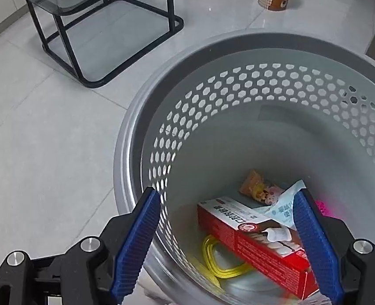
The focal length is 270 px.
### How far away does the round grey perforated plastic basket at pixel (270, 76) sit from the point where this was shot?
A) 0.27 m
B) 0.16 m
A

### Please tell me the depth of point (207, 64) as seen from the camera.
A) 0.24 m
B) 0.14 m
A

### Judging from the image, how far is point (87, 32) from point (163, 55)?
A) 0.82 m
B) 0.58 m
B

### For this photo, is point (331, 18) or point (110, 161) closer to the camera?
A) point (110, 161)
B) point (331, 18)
A

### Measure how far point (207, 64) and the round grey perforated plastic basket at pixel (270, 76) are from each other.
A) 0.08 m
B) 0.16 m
A

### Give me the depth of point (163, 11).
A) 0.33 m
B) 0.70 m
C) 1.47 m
C

